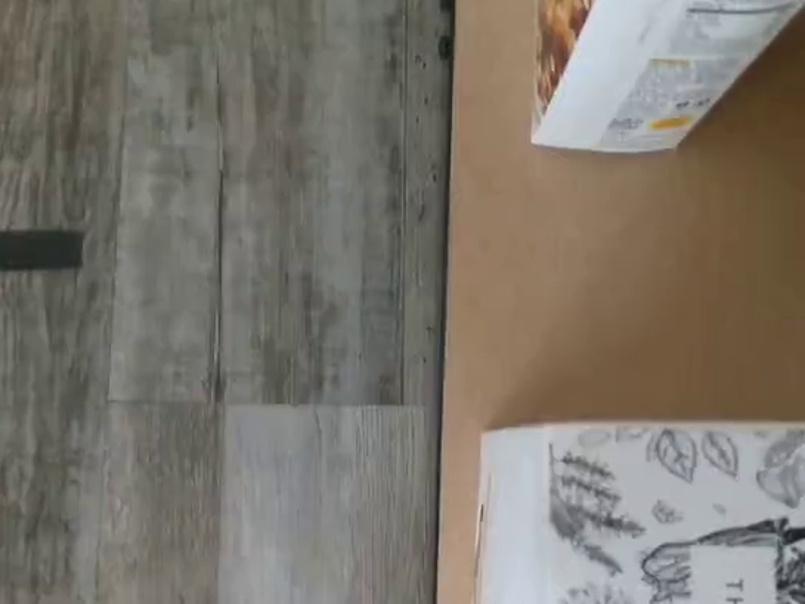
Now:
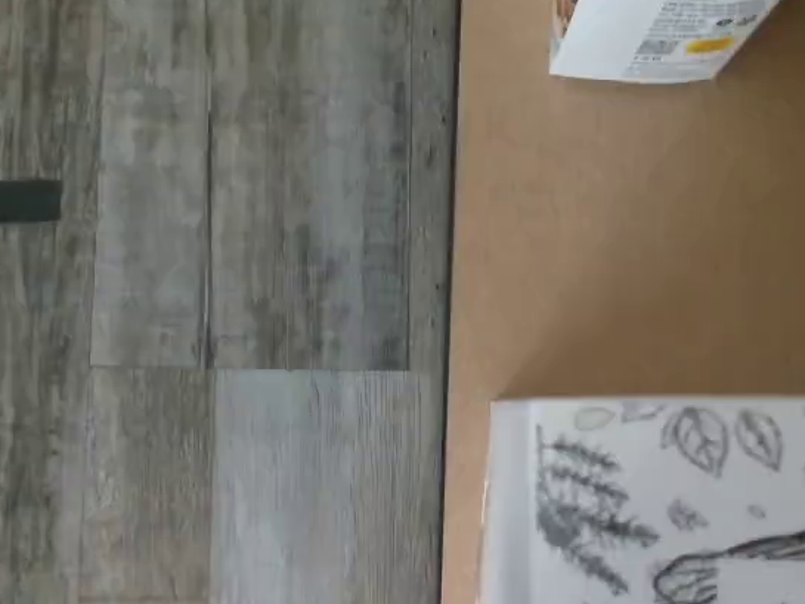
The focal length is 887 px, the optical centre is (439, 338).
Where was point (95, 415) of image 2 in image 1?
[112, 447]
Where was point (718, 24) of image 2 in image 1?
[677, 106]
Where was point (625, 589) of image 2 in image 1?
[619, 571]
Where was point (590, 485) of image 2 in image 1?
[591, 489]
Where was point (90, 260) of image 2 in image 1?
[109, 304]
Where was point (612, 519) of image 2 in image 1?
[609, 516]
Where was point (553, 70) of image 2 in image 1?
[534, 140]
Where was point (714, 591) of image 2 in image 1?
[688, 571]
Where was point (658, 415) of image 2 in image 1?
[643, 436]
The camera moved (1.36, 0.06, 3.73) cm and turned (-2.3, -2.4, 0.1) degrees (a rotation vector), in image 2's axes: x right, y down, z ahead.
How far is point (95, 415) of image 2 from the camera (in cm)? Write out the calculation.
Same point in image 1: (112, 447)
Lens distortion: small
With the camera's turn undone = (112, 447) rotated by (2.3, 2.4, -0.1) degrees = (155, 410)
Parallax in x = 155 − 95 = 60 px
Pixels from centre = 155 − 439 = -284 px
Depth = (focal length × move right − pixels from centre × move ahead) ÷ parallax = (887 × 1.36 − (-284) × 3.73) ÷ 60 = (1206.32 − (-1059.32)) ÷ 60 = 2265.64 ÷ 60 = 37.8 cm
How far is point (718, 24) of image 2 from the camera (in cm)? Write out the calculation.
Same point in image 1: (677, 106)
Lens distortion: small
With the camera's turn undone = (677, 106) rotated by (2.3, 2.4, -0.1) degrees = (720, 64)
Parallax in y = 64 − 24 = 40 px
Pixels from centre = 64 − 338 = -274 px
Depth = (focal length × move down − pixels from centre × move ahead) ÷ parallax = (887 × 0.06 − (-274) × 3.73) ÷ 40 = (53.22 − (-1022.02)) ÷ 40 = 1075.24 ÷ 40 = 26.9 cm
